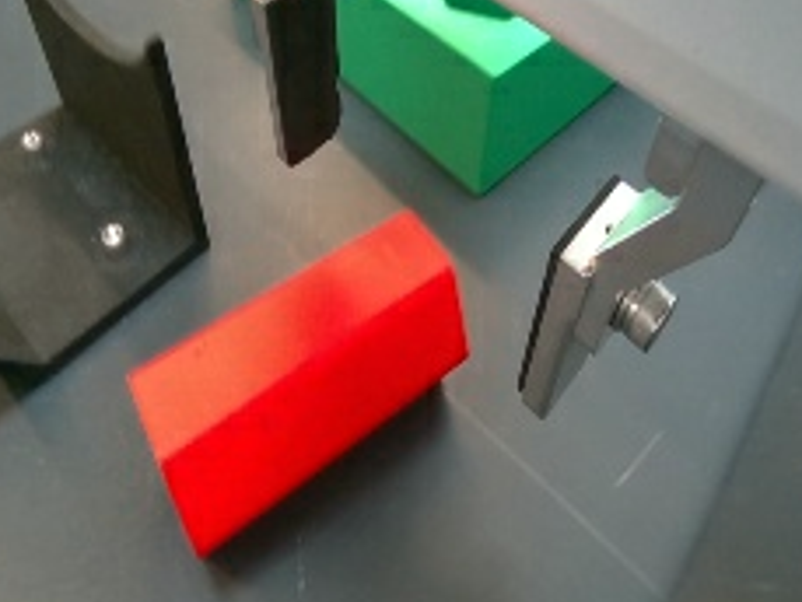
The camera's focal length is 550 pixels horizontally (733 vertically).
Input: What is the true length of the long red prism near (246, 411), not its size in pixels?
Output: I'd say 10 centimeters.
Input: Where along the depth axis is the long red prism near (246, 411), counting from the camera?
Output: The depth is 15 centimeters.
